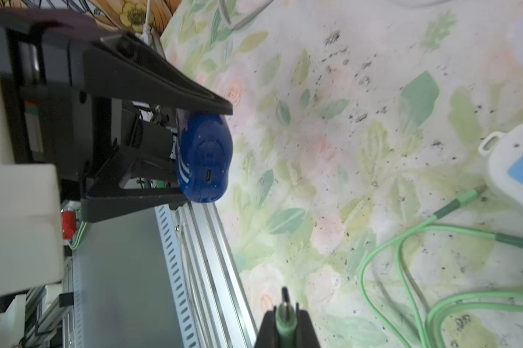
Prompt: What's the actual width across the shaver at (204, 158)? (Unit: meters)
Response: About 0.036 m.

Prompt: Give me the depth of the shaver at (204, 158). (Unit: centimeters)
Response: About 16.0 cm.

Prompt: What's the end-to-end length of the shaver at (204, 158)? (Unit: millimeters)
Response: About 57 mm.

